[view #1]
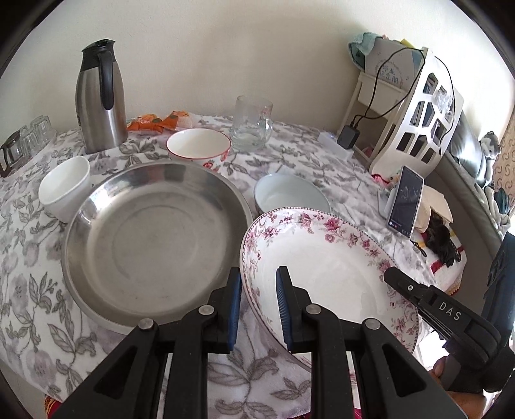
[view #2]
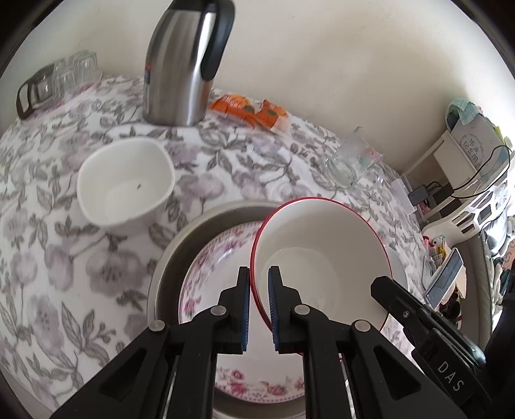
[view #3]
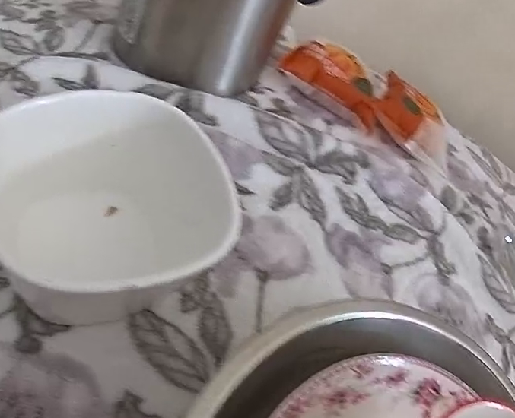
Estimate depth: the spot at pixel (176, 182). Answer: 23.3 centimetres
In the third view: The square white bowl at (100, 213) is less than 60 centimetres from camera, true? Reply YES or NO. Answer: YES
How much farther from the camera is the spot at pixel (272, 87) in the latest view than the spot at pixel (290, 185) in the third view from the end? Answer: 8.7 centimetres
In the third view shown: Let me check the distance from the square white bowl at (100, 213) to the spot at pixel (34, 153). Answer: 5.1 centimetres
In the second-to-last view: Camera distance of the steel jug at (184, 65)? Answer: 20.6 centimetres
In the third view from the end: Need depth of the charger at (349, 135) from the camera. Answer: 47.7 centimetres
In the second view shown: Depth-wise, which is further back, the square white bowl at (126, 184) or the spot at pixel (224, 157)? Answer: the spot at pixel (224, 157)
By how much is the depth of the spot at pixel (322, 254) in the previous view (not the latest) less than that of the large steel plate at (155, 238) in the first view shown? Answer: 4.2 centimetres
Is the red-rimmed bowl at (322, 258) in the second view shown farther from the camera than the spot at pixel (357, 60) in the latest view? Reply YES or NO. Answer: NO
